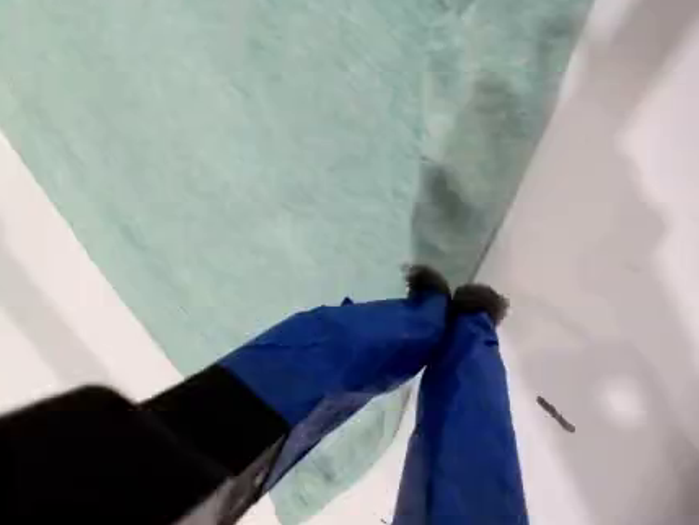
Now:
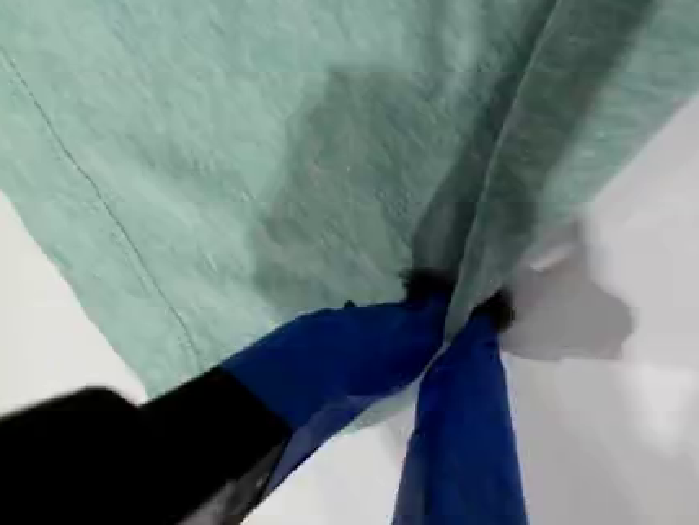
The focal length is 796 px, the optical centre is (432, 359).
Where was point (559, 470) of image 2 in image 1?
[515, 246]
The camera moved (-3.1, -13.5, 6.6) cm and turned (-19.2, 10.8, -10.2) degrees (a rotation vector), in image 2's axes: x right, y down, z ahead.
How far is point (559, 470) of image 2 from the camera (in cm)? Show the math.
Match in image 1: (515, 246)
Lens distortion: small
Without the rotation = (515, 246) rotated by (19.2, -10.8, 10.2) degrees = (411, -44)
Shift in y = -44 - 470 = -514 px
Pixels from centre = -44 - 359 = -403 px
Depth = (focal length * move down - pixels from centre * move ahead) / shift = (796 * (-13.5) - (-403) * 6.6) / (-514) = (-10746 - (-2659.8)) / (-514) = -8086.2 / (-514) = 15.7 cm
